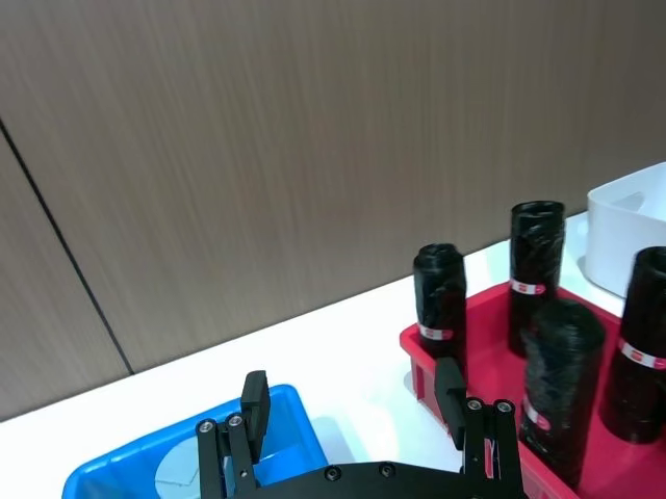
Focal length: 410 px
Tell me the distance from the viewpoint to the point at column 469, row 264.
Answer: 61.0 cm
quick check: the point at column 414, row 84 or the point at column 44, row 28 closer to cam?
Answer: The point at column 44, row 28
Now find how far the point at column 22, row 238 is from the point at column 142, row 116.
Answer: 16.6 cm
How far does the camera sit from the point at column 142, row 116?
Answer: 39.6 cm
